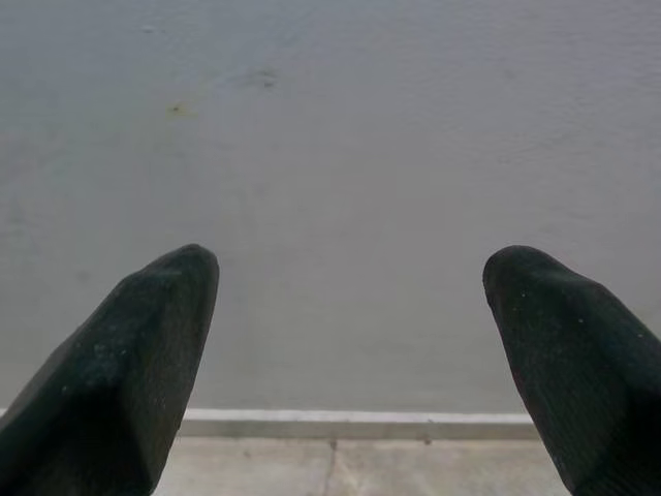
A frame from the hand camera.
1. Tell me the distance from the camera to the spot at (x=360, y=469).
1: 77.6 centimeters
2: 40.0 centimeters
1
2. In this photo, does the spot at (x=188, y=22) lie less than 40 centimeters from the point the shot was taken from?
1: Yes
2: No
1
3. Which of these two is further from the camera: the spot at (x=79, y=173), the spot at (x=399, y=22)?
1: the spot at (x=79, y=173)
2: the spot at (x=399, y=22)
1
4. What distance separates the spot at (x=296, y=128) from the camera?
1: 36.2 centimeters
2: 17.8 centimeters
1
